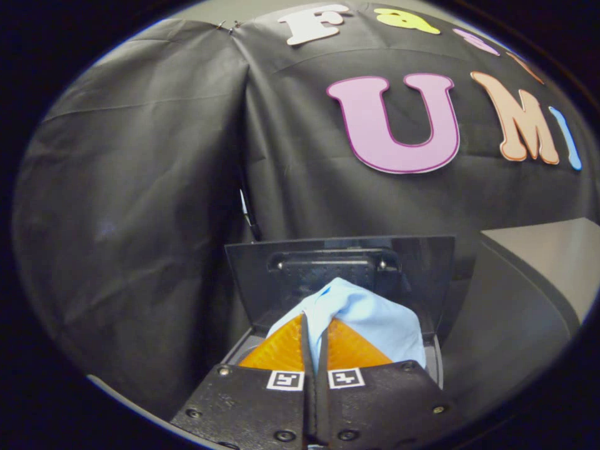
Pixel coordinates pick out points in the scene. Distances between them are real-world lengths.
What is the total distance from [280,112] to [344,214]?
367mm

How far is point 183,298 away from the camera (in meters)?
0.32

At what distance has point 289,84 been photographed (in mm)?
453

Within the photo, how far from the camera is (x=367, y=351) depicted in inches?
3.18

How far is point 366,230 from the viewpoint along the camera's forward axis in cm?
49.4

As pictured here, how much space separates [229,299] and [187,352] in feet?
0.59

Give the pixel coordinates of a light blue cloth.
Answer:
[372, 318]

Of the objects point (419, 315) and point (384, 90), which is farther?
point (384, 90)

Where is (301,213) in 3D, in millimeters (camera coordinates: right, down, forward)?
(4, -35, 531)

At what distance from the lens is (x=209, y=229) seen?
15.89 inches

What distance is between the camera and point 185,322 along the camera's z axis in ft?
1.01

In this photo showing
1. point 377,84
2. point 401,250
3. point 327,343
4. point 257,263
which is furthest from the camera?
point 377,84

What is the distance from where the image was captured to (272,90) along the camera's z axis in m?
0.47

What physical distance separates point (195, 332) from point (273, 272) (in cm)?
23.5

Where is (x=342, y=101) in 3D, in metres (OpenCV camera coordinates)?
(0.096, -0.355, 0.415)

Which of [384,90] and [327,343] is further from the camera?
[384,90]

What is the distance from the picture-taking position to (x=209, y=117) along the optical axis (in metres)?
0.39

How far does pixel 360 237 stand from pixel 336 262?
0.159 feet
